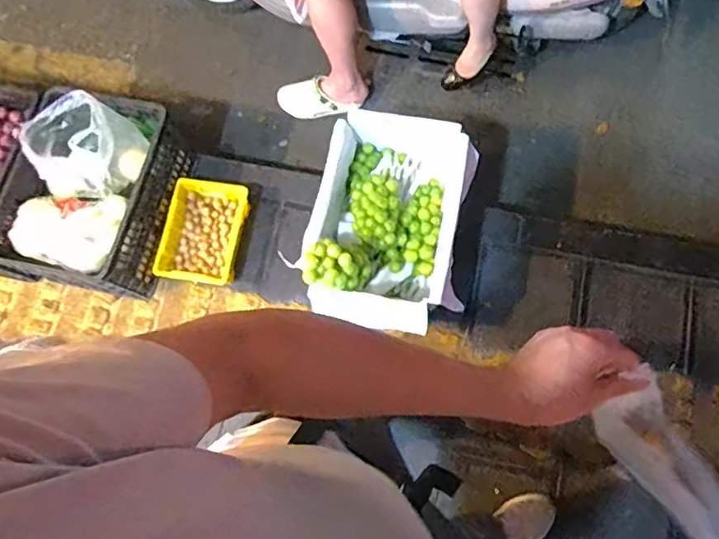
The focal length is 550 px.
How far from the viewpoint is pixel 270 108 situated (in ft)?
6.420

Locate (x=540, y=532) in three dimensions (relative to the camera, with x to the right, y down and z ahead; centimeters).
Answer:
(47.0, 67.9, 141.8)

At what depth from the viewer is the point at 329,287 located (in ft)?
4.312

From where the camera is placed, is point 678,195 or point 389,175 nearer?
point 389,175

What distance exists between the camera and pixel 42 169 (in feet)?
4.983

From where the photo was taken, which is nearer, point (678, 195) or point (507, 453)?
point (507, 453)

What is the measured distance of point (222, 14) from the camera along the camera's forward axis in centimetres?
203.9

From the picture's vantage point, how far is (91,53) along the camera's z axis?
2.153 meters

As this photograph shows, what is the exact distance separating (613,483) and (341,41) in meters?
1.458

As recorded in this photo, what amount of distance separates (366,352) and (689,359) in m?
1.374

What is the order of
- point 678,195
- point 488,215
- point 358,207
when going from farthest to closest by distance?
1. point 678,195
2. point 488,215
3. point 358,207

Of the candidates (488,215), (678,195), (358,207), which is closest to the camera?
(358,207)

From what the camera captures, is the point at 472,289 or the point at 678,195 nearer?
the point at 472,289

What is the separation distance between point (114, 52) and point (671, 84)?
2052mm

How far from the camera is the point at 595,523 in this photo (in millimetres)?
1398

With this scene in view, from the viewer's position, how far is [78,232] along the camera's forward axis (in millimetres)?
1563

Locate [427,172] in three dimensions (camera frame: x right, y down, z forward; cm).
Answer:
(19.9, -27.9, 157.0)

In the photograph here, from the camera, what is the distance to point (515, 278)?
1.571 metres

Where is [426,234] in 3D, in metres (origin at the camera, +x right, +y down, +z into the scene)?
(0.182, -0.094, 1.459)

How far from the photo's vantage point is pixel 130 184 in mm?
1539

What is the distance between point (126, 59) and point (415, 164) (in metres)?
1.266

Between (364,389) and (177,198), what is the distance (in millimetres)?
1346

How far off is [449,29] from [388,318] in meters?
0.942
